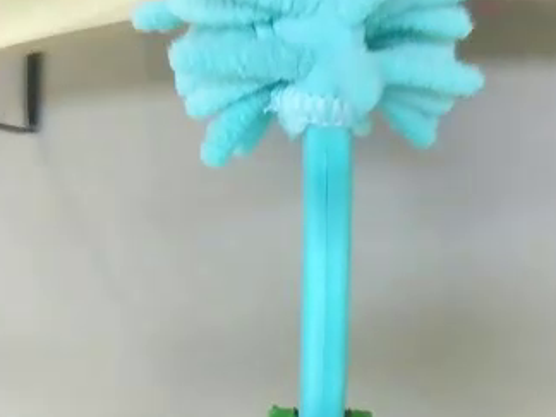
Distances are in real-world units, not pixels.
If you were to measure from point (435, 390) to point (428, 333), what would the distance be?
1.28 inches

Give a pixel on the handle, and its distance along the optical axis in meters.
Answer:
[323,284], 0.128 meters

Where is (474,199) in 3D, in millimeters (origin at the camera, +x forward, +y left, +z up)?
(322, -104, 6)

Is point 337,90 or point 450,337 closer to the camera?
point 337,90

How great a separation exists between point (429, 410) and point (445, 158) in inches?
5.49

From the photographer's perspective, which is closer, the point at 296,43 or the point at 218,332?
the point at 296,43

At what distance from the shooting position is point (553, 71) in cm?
30.5

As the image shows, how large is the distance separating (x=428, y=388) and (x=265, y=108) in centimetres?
24.6

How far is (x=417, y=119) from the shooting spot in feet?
0.464

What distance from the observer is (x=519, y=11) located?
1.013 ft

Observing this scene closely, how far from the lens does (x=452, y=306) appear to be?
327 millimetres

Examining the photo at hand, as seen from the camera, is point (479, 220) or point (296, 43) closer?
point (296, 43)

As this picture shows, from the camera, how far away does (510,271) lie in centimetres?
31.5

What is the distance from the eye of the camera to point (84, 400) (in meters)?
0.416

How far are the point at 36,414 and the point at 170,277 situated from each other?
0.167 meters

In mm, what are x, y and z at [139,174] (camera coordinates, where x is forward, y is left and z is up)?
(395, 88, 23)

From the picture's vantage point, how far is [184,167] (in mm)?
382

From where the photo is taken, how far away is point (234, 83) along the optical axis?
0.133 metres
